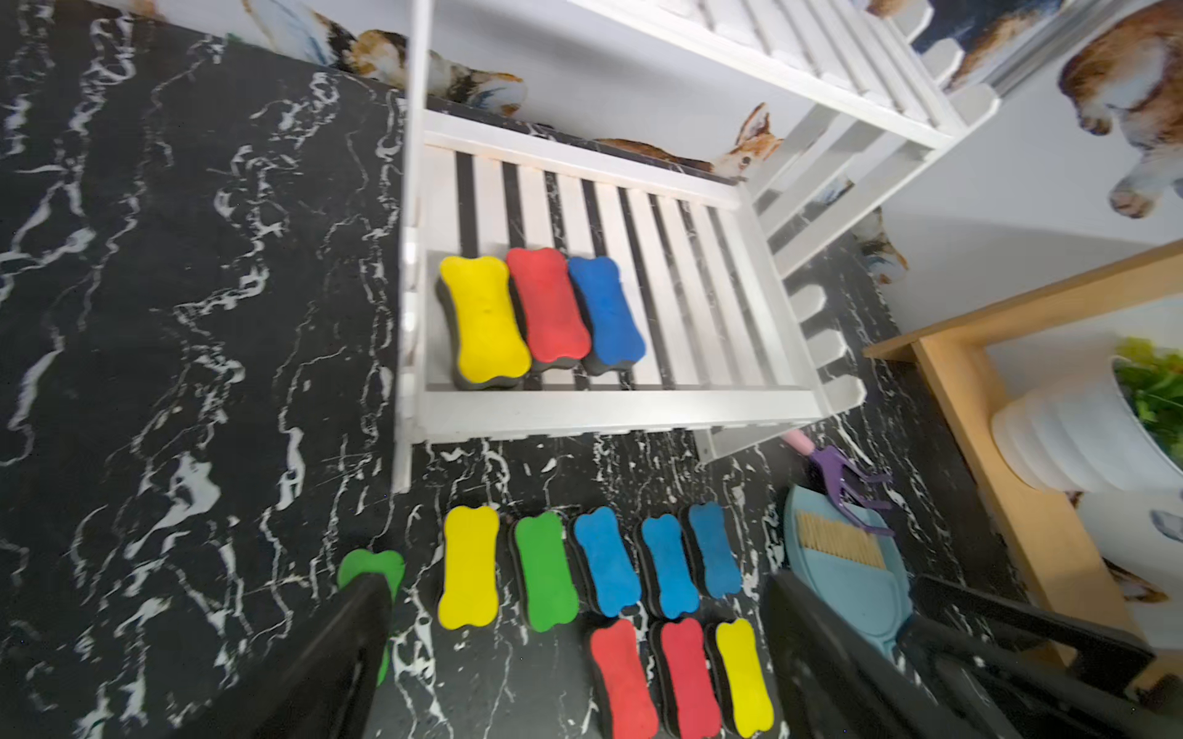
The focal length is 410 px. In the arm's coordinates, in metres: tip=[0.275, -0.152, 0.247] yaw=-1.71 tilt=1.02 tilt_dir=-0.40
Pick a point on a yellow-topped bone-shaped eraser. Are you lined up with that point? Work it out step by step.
Yellow-topped bone-shaped eraser: pixel (470, 524)
Spot straight below the gripper: (448, 597)
Gap right in the image ≈ 0.009 m
Gap up in the image ≈ 0.044 m
Image right, in the arm's axes = (cos(yaw), sin(yaw)) = (cos(-1.71), sin(-1.71)) = (-0.139, -0.990)
Image up, in the arm's axes = (-sin(yaw), cos(yaw)) = (0.990, -0.139)
Move = gap right × image right + gap up × image up = 0.009 × (-0.139, -0.990) + 0.044 × (0.990, -0.139) = (0.042, -0.015) m
Target = tip + move = (0.275, -0.152) + (0.042, -0.015) = (0.317, -0.167) m
Distance to move = √(0.042² + (-0.015)²) = 0.045 m
Lined up (within 0.02 m)? 0.045 ≥ 0.02, so no
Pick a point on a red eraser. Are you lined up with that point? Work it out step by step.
Red eraser: pixel (613, 640)
Spot straight below the gripper: (448, 597)
Gap right in the image ≈ 0.122 m
Gap up in the image ≈ -0.026 m
Image right, in the arm's axes = (cos(yaw), sin(yaw)) = (cos(-1.71), sin(-1.71)) = (-0.139, -0.990)
Image up, in the arm's axes = (-sin(yaw), cos(yaw)) = (0.990, -0.139)
Move = gap right × image right + gap up × image up = 0.122 × (-0.139, -0.990) + (-0.026) × (0.990, -0.139) = (-0.043, -0.117) m
Target = tip + move = (0.275, -0.152) + (-0.043, -0.117) = (0.232, -0.269) m
Distance to move = √((-0.043)² + (-0.117)²) = 0.125 m
Lined up (within 0.02 m)? 0.125 ≥ 0.02, so no
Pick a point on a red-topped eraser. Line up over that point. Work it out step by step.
Red-topped eraser: pixel (556, 332)
Spot straight below the gripper: (448, 597)
Gap right in the image ≈ 0.022 m
Gap up in the image ≈ 0.121 m
Image right, in the arm's axes = (cos(yaw), sin(yaw)) = (cos(-1.71), sin(-1.71)) = (-0.139, -0.990)
Image up, in the arm's axes = (-sin(yaw), cos(yaw)) = (0.990, -0.139)
Move = gap right × image right + gap up × image up = 0.022 × (-0.139, -0.990) + 0.121 × (0.990, -0.139) = (0.117, -0.039) m
Target = tip + move = (0.275, -0.152) + (0.117, -0.039) = (0.392, -0.191) m
Distance to move = √(0.117² + (-0.039)²) = 0.123 m
Lined up before the move (within 0.02 m)? 0.123 ≥ 0.02, so no
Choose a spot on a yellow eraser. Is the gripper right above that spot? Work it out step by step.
Yellow eraser: pixel (753, 714)
Spot straight below the gripper: (448, 597)
Gap right in the image ≈ 0.240 m
Gap up in the image ≈ -0.075 m
Image right, in the arm's axes = (cos(yaw), sin(yaw)) = (cos(-1.71), sin(-1.71)) = (-0.139, -0.990)
Image up, in the arm's axes = (-sin(yaw), cos(yaw)) = (0.990, -0.139)
Move = gap right × image right + gap up × image up = 0.240 × (-0.139, -0.990) + (-0.075) × (0.990, -0.139) = (-0.108, -0.227) m
Target = tip + move = (0.275, -0.152) + (-0.108, -0.227) = (0.167, -0.379) m
Distance to move = √((-0.108)² + (-0.227)²) = 0.251 m
Lined up (within 0.02 m)? 0.251 ≥ 0.02, so no
